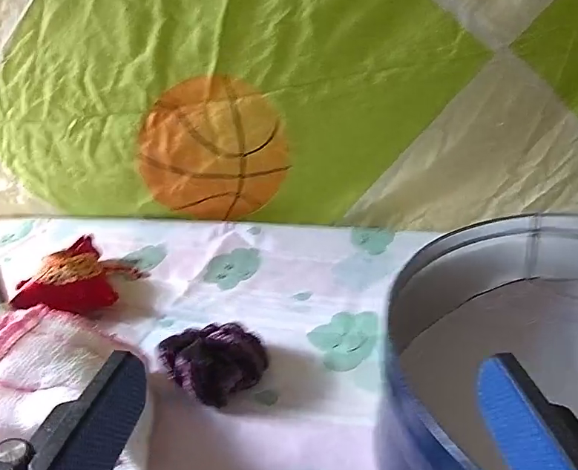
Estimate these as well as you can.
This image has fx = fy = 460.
1. Camera-to-pixel (297, 190) range?
42 cm
2. What's the z-distance of pixel (15, 167) from the camera?
46 cm
3. What depth does the camera see pixel (558, 0) at?
28 cm
4. What's the range from the camera to pixel (129, 191)?
45 cm
